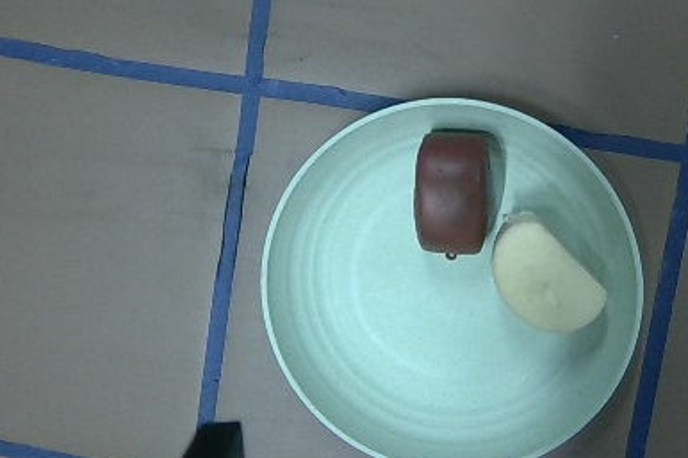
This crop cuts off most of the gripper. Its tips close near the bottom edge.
Input: Operator question: is the cream bun at pixel (549, 273) to the gripper's left in this view? Write 1 for yes and 0 for no.
Output: 0
Input: Is the plate at pixel (371, 337) on the gripper's line, within 50 mm? Write 1 for yes and 0 for no.
Output: 0
Input: How far does the brown bun at pixel (455, 189) sit from the gripper fingertips, in millimeters? Leave out the unit.
Output: 254
Input: tcp to the cream bun at pixel (549, 273) along the approach axis, how far
(Unit: millimeters) Leave out the unit.
Output: 250
Input: how much further does the gripper need to advance to be level with the plate at pixel (371, 337)
(Unit: millimeters) Leave out the unit.
Output: 294
